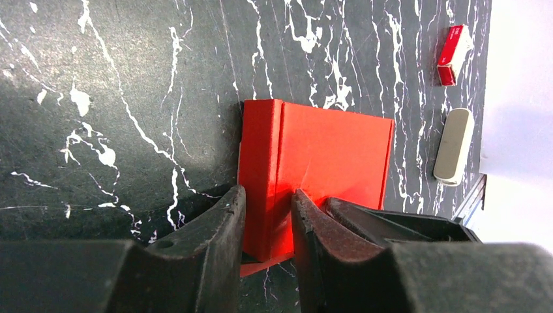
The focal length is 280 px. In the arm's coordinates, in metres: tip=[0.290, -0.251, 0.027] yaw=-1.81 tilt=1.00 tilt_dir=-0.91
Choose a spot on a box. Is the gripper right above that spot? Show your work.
Box: pixel (460, 45)
Going straight down, the gripper lands at: (266, 192)
Offset right in the image ≈ 0.326 m
Offset up in the image ≈ 0.127 m
Image right, in the arm's axes = (cos(yaw), sin(yaw)) = (cos(-1.81), sin(-1.81)) = (-0.237, -0.972)
Image up, in the arm's axes = (-sin(yaw), cos(yaw)) = (0.972, -0.237)
Move = offset right × image right + offset up × image up = 0.326 × (-0.237, -0.972) + 0.127 × (0.972, -0.237) = (0.046, -0.347) m
New position = tip + move = (0.290, -0.251) + (0.046, -0.347) = (0.336, -0.598) m
Distance to move = √(0.046² + (-0.347)²) = 0.350 m
Lined up (within 0.02 m)? 0.350 ≥ 0.02, so no
